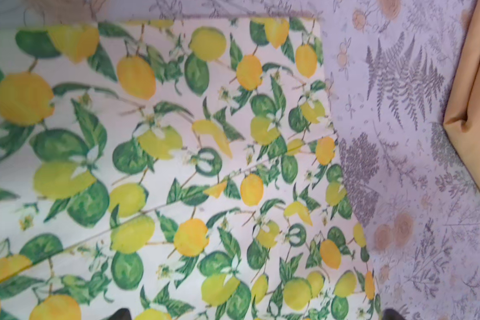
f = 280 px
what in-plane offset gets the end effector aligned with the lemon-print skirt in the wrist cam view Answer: left: 8.6 centimeters, up: 1.4 centimeters
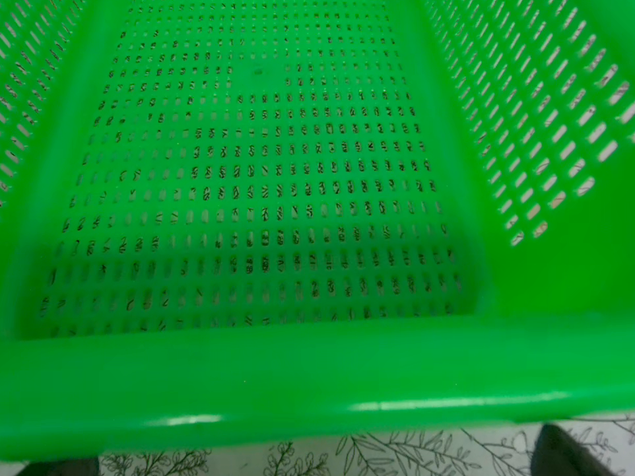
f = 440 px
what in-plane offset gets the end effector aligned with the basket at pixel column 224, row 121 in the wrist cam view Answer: left: 5.1 centimeters, up: 1.3 centimeters
